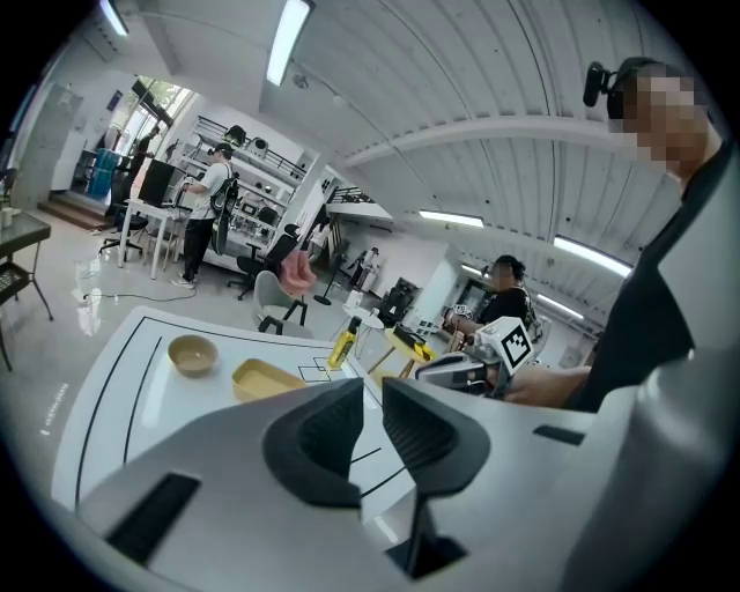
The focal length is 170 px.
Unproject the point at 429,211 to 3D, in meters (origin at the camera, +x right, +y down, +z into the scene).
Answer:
(1.000, -1.419, 2.763)

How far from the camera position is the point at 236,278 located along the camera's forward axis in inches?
96.55

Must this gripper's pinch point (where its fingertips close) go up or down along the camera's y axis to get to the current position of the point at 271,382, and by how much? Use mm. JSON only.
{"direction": "down", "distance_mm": 179}

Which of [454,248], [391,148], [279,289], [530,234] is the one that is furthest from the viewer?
[454,248]

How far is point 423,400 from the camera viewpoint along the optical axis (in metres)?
0.070

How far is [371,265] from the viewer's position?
16.463ft

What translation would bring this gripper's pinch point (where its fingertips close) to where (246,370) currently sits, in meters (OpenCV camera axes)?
(-0.322, 0.142, 0.255)

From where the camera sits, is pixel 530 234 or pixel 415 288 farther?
pixel 415 288

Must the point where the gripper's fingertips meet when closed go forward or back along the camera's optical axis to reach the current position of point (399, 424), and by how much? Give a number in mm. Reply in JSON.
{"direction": "back", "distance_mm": 26}

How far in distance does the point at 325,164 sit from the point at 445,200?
2.369 metres

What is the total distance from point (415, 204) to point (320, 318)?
3125mm

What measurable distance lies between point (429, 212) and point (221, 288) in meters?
3.430

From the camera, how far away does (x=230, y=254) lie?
2403 millimetres

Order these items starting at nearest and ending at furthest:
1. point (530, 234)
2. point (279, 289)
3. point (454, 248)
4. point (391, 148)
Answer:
point (279, 289) → point (391, 148) → point (530, 234) → point (454, 248)

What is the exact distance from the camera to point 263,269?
2207mm

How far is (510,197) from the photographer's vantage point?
1.809 metres

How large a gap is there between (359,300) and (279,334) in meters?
0.932

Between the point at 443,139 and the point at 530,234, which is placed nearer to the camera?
the point at 443,139

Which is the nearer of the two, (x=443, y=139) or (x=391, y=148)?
(x=443, y=139)

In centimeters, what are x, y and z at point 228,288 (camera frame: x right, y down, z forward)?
(-202.5, -6.8, 207.2)

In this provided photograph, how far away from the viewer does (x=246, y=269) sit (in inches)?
82.24

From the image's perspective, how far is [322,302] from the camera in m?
3.524

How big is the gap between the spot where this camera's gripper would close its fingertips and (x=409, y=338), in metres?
1.479

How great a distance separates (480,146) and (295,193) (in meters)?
2.933

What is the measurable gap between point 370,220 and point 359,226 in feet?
1.460

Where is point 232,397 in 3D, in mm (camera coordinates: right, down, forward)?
(-307, 231, 293)

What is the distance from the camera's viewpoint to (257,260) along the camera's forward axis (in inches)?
90.79
